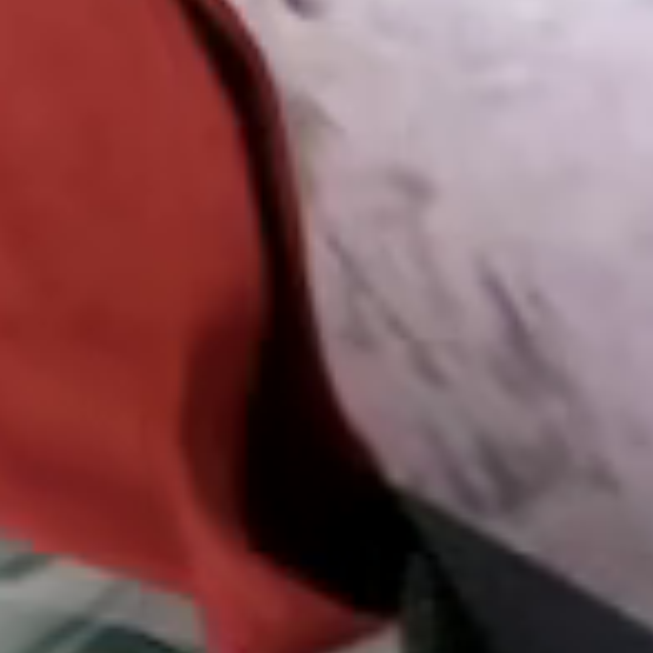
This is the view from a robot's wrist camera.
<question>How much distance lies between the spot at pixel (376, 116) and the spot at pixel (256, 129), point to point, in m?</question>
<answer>0.015</answer>
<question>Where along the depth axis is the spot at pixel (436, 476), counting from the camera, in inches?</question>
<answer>6.5</answer>
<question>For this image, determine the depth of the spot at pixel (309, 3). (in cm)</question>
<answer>13.7</answer>
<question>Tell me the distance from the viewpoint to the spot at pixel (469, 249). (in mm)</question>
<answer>144</answer>
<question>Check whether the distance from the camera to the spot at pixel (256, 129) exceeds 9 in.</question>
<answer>no</answer>
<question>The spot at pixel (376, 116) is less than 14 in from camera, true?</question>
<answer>yes</answer>
